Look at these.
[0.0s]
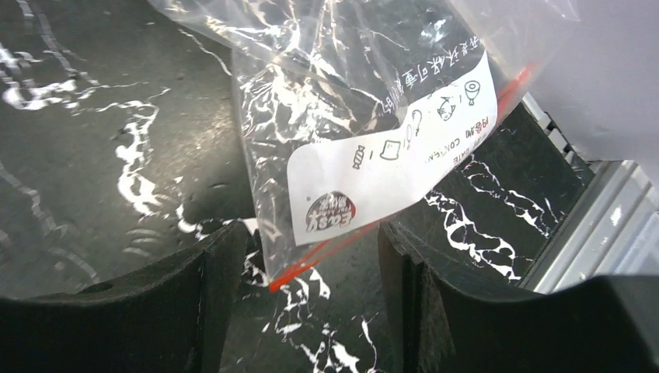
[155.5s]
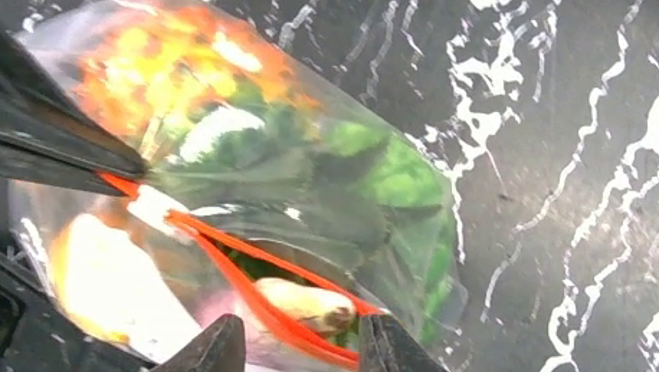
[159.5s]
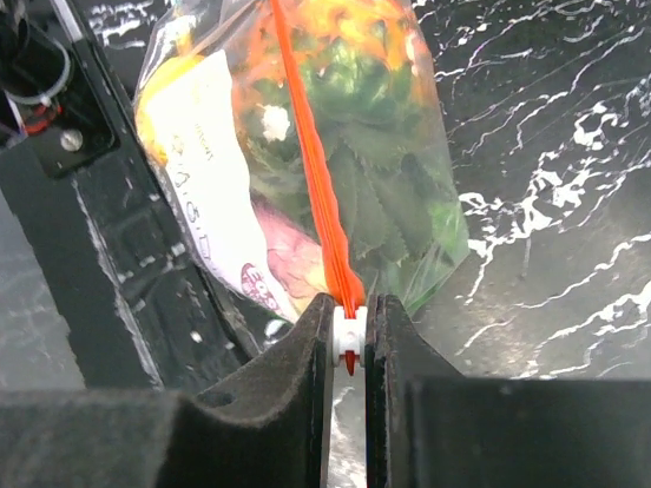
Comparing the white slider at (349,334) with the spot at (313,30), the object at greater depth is the spot at (313,30).
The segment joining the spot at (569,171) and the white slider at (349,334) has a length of thirty-three centimetres.
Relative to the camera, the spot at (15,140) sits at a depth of fifty centimetres.
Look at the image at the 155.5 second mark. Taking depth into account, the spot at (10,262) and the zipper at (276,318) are thirty-nine centimetres apart.
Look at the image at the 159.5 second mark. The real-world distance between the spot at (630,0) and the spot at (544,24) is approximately eight centimetres.
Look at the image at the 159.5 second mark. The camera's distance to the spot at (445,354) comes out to thirty-eight centimetres.
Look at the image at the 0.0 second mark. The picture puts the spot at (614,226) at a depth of thirty-two centimetres.
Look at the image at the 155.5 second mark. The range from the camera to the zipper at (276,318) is seventeen centimetres.
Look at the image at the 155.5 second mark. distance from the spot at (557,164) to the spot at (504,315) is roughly ten centimetres
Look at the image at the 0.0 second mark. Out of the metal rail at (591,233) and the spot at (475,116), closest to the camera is the spot at (475,116).
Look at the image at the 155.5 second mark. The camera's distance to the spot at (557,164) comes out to thirty-eight centimetres.
